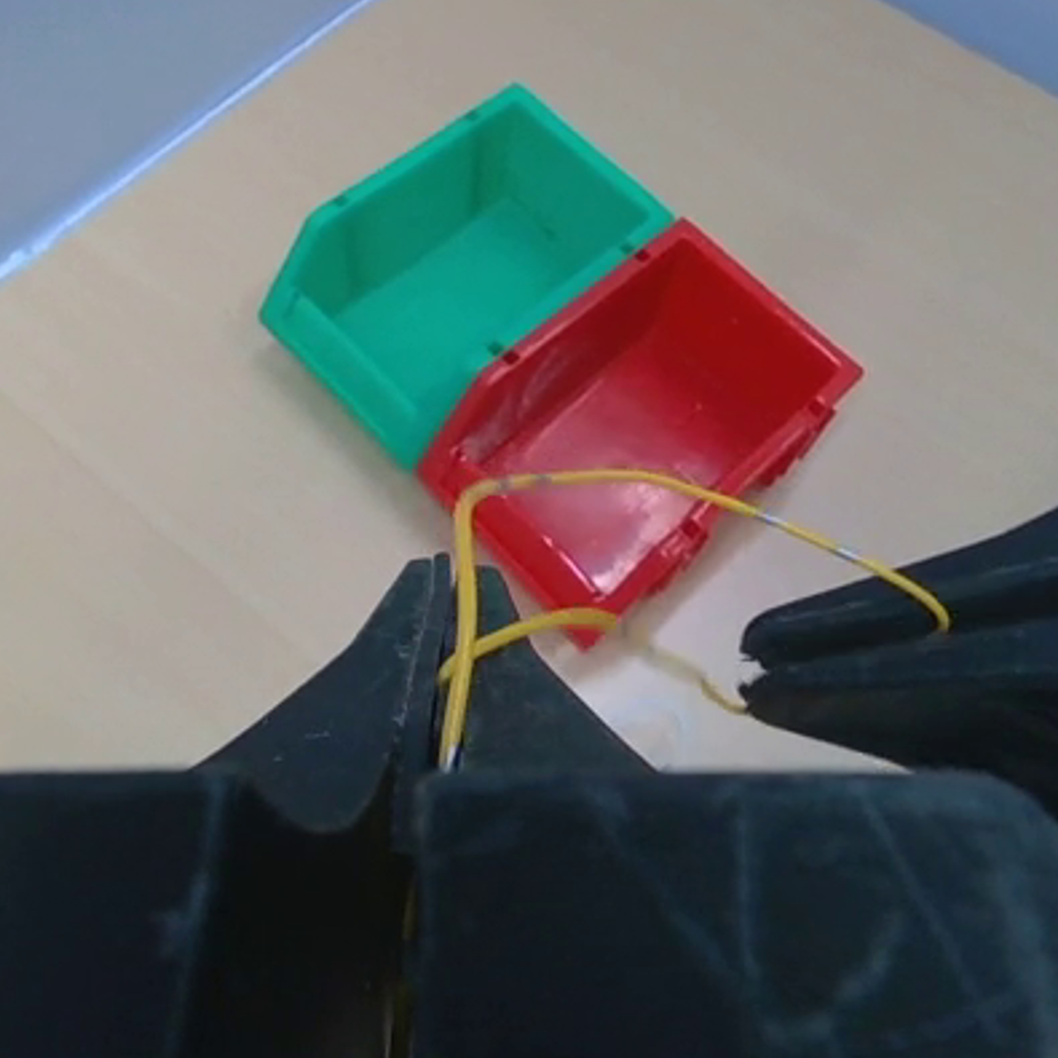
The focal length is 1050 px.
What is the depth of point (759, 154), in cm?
65.1
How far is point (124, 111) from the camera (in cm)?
59.1
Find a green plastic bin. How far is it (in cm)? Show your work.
Location: (443, 258)
Endpoints: (320, 379), (578, 137)
Size in the image = √((578 − 320)² + (379 − 137)²) = 354 px
Physical size ≈ 18.1 cm
Depth = focal length × physical size / size in the image = 1050 × 18.1 / 354 = 53.7 cm
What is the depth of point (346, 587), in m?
0.508
